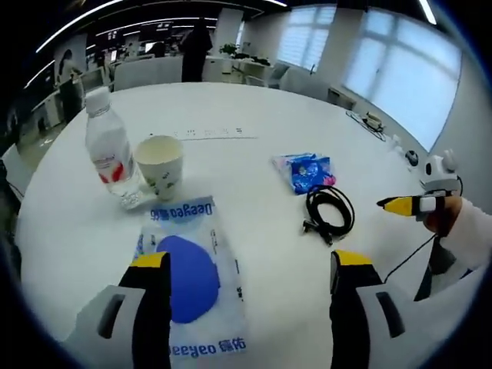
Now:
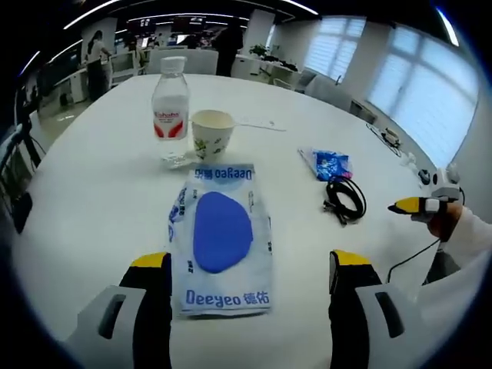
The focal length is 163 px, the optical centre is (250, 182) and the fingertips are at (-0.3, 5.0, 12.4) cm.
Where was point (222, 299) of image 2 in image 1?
[197, 349]
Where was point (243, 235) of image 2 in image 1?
[209, 282]
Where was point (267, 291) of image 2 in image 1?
[243, 337]
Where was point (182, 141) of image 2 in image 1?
[129, 181]
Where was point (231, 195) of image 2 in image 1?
[190, 237]
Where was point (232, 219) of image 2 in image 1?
[195, 265]
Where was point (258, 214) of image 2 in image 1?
[224, 255]
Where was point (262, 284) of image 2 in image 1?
[236, 330]
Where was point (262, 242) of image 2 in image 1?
[231, 288]
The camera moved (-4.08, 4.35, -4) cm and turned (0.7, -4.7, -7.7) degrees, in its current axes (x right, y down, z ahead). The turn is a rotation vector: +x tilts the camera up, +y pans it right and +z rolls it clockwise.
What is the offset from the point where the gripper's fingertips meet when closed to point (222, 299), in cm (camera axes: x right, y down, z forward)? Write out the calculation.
In image 1: (197, 349)
Lens distortion: too large to triangulate
Depth ≈ 13.4 cm
Right of the camera ≈ -2.9 cm
Down from the camera ≈ 12.1 cm
Offset = (right, down, depth) − fingertips = (-2.9, 12.1, 13.4) − (-0.3, 5.0, 12.4) = (-2.6, 7.1, 1.0) cm
Would the fingertips close on that exact spot? no
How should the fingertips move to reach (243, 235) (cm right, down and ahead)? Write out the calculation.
In image 1: (209, 282)
Lens distortion: too large to triangulate
Depth ≈ 19.7 cm
Right of the camera ≈ -0.9 cm
Down from the camera ≈ 6.6 cm
Offset = (right, down, depth) − fingertips = (-0.9, 6.6, 19.7) − (-0.3, 5.0, 12.4) = (-0.6, 1.6, 7.3) cm
Would the fingertips close on that exact spot? no
